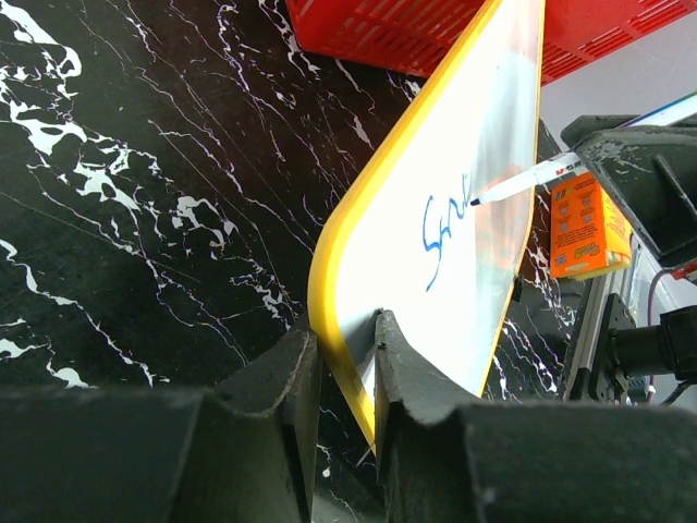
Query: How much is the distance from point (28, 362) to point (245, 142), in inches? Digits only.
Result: 7.7
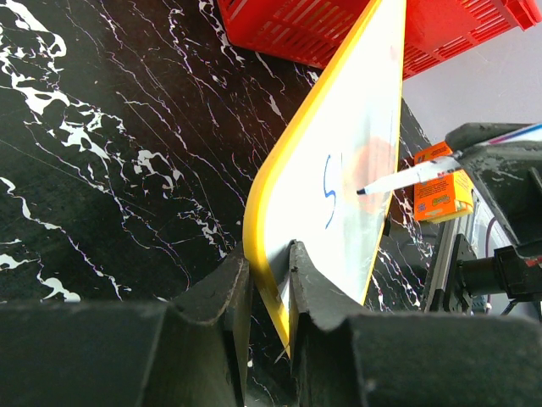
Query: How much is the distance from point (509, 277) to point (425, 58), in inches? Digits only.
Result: 14.9
